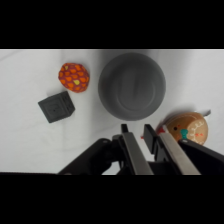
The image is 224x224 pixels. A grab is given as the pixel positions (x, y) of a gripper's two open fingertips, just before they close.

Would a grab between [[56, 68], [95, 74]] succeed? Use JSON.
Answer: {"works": true}

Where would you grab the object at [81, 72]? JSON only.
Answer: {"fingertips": [[71, 58], [80, 96]]}

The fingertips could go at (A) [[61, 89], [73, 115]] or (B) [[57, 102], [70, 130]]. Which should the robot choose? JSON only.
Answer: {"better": "A", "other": "finger_hits_object"}

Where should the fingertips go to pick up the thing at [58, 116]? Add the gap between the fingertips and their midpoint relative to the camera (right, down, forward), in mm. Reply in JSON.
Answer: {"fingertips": [[54, 89], [63, 122]], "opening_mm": 88, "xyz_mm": [-136, -19, 309]}

